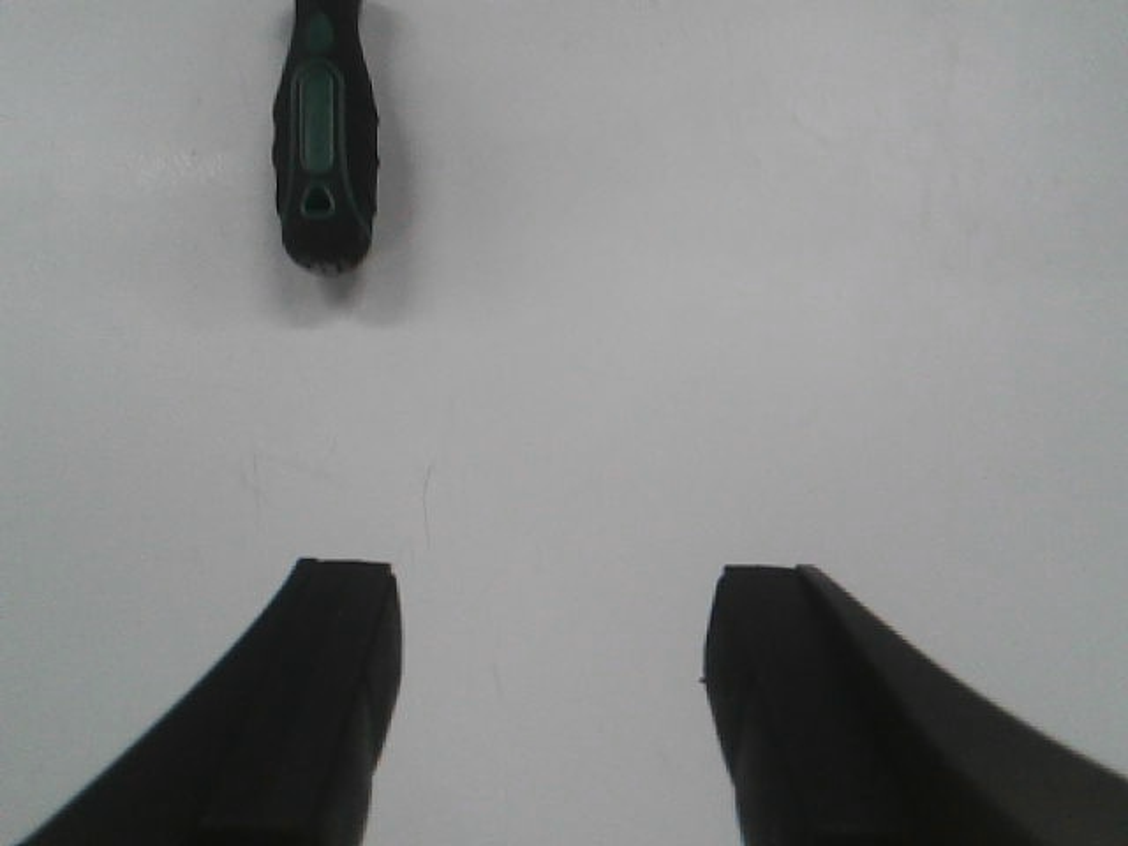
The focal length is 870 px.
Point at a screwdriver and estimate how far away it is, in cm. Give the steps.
Position in the image: (323, 154)
Edges: (274, 137), (376, 137)
Size in the image = 376 - 274 = 102 px
Real size ≈ 3.2 cm
Depth = focal length * real size / size in the image = 870 * 3.2 / 102 = 27.3 cm
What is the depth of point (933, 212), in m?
0.290
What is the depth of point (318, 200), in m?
0.272
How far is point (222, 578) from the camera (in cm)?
25.7
